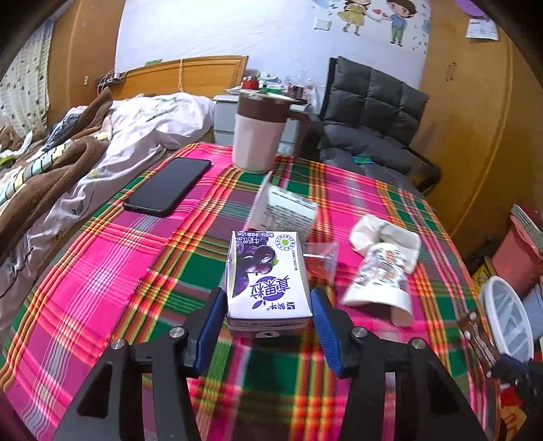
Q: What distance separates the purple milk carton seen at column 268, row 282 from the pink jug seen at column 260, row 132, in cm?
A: 25.4 centimetres.
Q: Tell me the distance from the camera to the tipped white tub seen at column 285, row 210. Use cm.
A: 19.7 centimetres.
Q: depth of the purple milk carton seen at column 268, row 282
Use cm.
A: 12.4 centimetres.
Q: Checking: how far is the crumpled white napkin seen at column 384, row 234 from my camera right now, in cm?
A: 21.8 centimetres.
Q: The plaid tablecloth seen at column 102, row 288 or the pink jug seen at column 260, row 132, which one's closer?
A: The plaid tablecloth.
